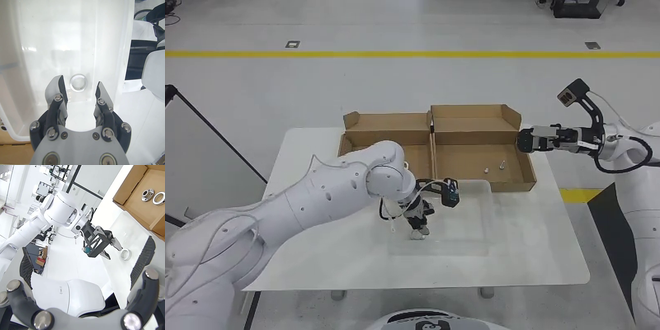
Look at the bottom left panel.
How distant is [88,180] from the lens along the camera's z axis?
969mm

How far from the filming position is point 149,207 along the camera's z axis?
1.484ft

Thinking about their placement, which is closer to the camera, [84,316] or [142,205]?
[142,205]

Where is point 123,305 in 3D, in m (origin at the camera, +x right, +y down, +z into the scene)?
(0.147, 0.216, 0.440)

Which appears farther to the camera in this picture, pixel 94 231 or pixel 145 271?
pixel 94 231

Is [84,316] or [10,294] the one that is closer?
[10,294]

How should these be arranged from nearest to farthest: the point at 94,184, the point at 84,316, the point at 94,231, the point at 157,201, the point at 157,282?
the point at 157,282
the point at 94,231
the point at 157,201
the point at 84,316
the point at 94,184

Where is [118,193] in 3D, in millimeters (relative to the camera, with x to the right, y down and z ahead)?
(174, -270, 573)

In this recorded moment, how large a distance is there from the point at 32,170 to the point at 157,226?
21.698ft

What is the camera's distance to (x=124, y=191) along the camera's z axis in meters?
0.564

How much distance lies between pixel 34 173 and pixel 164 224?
659.7cm

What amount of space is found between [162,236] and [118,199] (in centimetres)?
32.1

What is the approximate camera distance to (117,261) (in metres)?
0.540

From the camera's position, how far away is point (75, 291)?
557 mm

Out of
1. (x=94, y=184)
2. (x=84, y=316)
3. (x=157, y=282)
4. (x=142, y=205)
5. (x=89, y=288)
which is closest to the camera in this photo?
(x=157, y=282)

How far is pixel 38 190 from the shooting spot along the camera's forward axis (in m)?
5.054

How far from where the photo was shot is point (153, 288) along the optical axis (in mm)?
66

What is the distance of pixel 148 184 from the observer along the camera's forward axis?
48.4 cm

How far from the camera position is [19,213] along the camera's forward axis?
19.897 feet

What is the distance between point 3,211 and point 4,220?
0.439 m

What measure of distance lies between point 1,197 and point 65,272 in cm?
536.0

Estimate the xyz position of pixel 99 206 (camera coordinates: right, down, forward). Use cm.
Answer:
(11.3, -30.8, 87.3)

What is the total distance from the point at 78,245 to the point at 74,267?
0.578 metres
